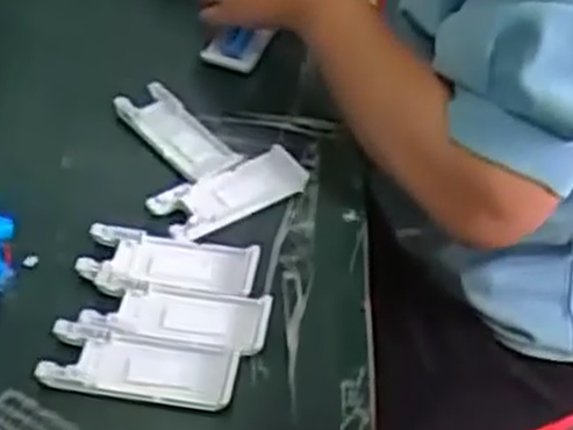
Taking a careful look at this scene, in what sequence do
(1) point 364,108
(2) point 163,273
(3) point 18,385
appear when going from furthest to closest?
(1) point 364,108 → (2) point 163,273 → (3) point 18,385

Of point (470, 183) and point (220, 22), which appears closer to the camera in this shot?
point (470, 183)

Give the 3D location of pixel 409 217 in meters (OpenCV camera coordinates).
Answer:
(0.106, 0.003, 0.794)

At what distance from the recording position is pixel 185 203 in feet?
2.021

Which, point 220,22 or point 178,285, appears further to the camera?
point 220,22

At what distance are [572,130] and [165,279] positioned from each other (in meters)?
0.261

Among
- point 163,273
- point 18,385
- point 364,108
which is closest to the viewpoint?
point 18,385

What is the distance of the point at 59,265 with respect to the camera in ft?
1.915

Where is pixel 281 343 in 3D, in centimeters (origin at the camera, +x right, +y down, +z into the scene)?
(-0.3, 7.5, 54.5)

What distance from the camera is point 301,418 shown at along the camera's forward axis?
51.9 cm

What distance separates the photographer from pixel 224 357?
1.764 ft

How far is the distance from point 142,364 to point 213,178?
15.6 centimetres

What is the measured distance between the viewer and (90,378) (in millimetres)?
521

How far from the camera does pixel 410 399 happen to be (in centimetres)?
75.5

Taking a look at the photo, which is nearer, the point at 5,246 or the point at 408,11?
the point at 5,246

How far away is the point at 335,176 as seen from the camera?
0.664 metres

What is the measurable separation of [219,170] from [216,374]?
0.168 meters

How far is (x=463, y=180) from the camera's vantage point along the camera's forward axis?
0.560m

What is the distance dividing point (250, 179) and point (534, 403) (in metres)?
0.341

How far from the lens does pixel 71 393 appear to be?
1.703 ft

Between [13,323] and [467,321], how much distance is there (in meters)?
0.365

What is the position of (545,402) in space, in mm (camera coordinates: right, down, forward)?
(221, 160, 790)
